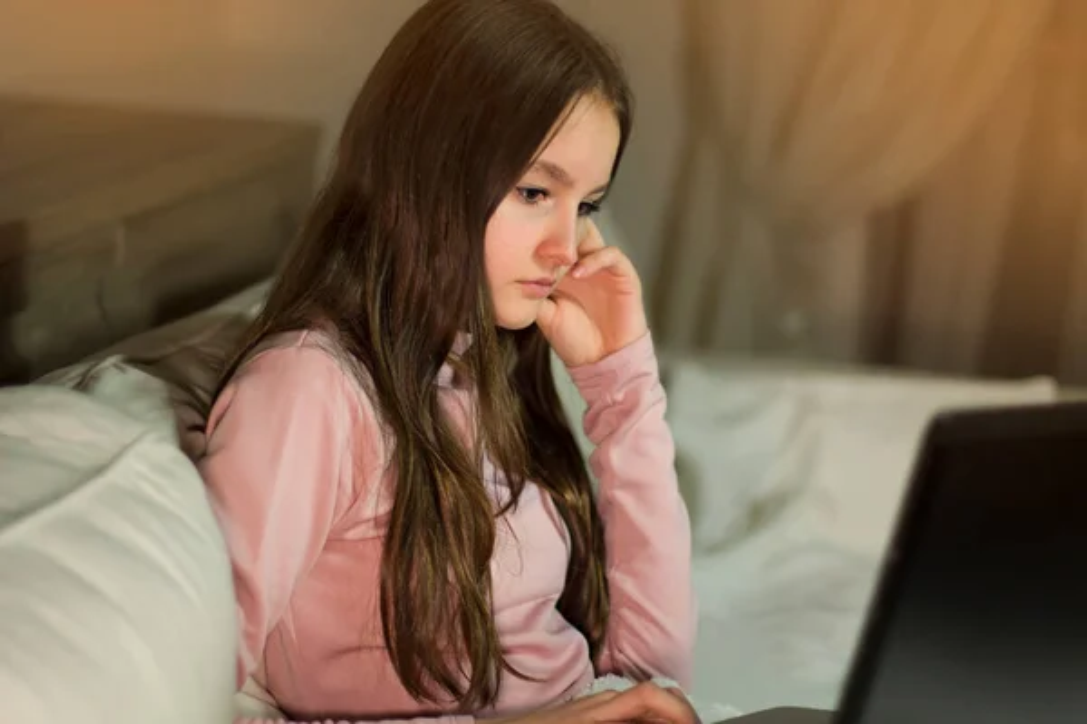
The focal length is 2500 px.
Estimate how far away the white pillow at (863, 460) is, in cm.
223.2
